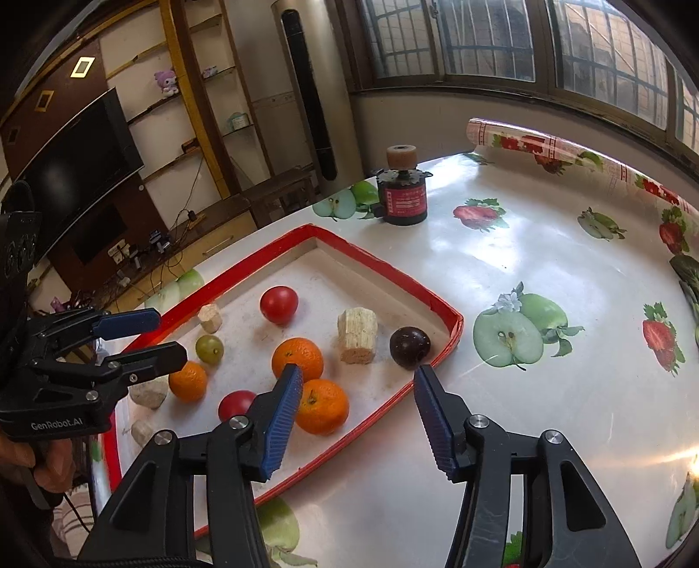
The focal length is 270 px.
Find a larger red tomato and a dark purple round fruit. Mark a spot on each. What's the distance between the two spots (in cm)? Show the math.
Larger red tomato: at (278, 304), depth ~ 21.6 cm
Dark purple round fruit: at (410, 348), depth ~ 17.2 cm
Gap across the image ~ 10.3 cm
Depth gap = 21.6 - 17.2 = 4.4 cm
Total distance = sqrt(gap across the image**2 + depth gap**2) = sqrt(10.3**2 + 4.4**2) = 11.2 cm
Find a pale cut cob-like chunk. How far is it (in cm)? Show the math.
Location: (357, 334)
Edge pixels: (357, 307), (357, 363)
Size in the image = 363 - 307 = 56 px
True size ~ 4.0 cm
Depth = focal length * true size / size in the image = 270 * 4.0 / 56 = 19.3 cm
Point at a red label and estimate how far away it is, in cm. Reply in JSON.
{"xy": [403, 197], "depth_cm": 28.3}
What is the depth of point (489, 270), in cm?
23.4
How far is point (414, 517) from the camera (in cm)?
11.3
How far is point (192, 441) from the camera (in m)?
0.07
